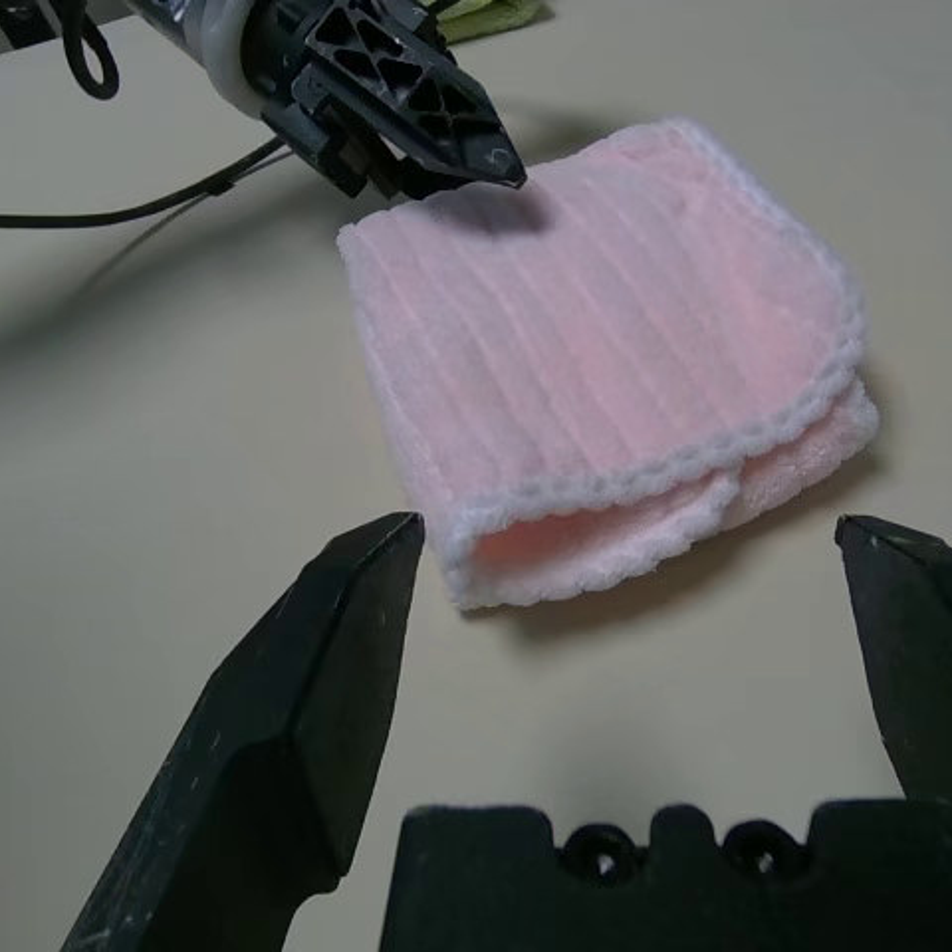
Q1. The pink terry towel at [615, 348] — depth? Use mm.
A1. approx. 227 millimeters

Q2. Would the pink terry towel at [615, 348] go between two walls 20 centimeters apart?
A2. yes

